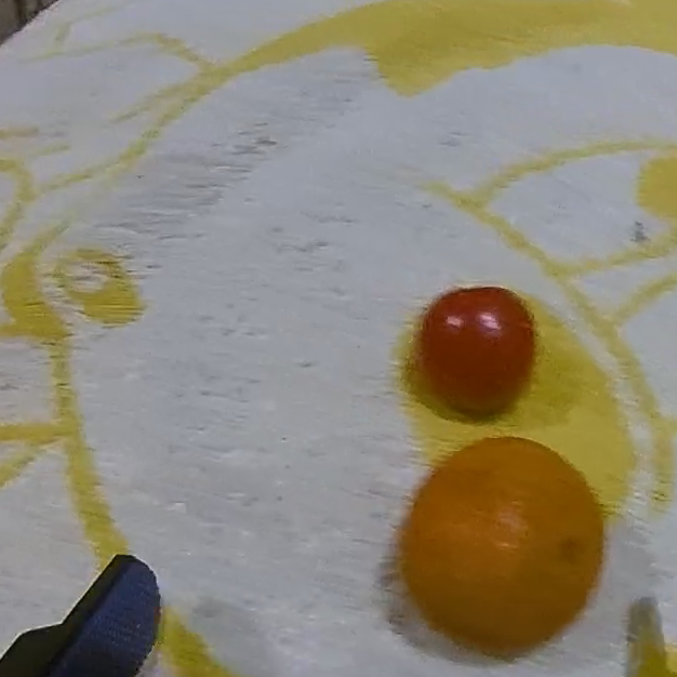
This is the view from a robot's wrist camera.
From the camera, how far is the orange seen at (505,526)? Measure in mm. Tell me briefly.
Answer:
Estimated at 105 millimetres.
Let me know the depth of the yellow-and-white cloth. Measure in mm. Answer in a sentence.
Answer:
The yellow-and-white cloth sits about 171 millimetres away.
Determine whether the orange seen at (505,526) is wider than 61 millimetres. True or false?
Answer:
False
